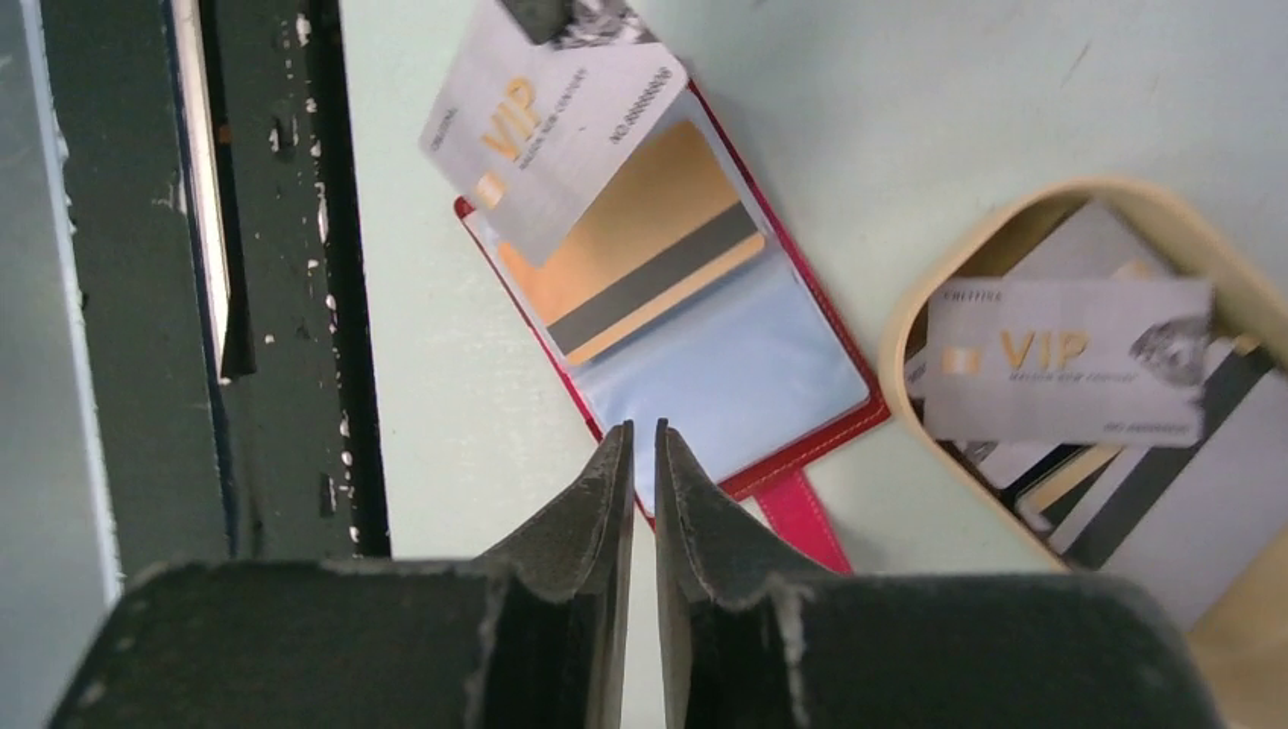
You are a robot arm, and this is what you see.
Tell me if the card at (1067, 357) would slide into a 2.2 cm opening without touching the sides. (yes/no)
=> No.
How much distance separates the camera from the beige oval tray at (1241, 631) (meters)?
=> 0.230 m.
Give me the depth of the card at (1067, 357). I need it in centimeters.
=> 21.1 cm.
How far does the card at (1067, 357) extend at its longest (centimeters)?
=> 8.4 cm.
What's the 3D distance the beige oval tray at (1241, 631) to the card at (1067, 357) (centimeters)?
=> 12.3 cm.
